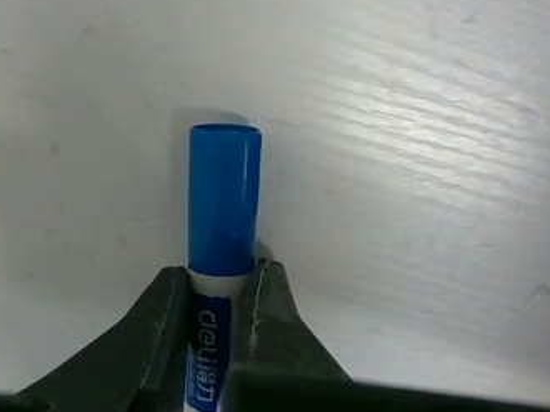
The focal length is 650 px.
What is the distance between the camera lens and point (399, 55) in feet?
0.455

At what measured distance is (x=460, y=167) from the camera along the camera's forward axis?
14.4 centimetres

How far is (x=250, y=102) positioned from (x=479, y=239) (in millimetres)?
59

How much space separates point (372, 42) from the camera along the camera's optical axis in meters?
0.138

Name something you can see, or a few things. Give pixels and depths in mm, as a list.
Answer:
- blue cap (224, 194): 134 mm

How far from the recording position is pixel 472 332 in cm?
15.3

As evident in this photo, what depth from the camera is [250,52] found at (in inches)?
5.49

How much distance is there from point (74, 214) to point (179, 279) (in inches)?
1.36

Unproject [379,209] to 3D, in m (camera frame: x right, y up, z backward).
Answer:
(0.023, -0.001, -0.146)

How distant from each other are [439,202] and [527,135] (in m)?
0.023

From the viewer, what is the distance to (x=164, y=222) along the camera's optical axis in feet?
0.488

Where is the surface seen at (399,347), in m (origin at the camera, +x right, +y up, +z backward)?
(0.029, -0.033, -0.154)

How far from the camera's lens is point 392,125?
14.2 cm

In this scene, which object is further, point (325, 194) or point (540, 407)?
point (325, 194)

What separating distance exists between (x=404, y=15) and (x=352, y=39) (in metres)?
0.011

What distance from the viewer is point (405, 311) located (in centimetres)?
15.2

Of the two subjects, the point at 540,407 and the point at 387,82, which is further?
the point at 387,82
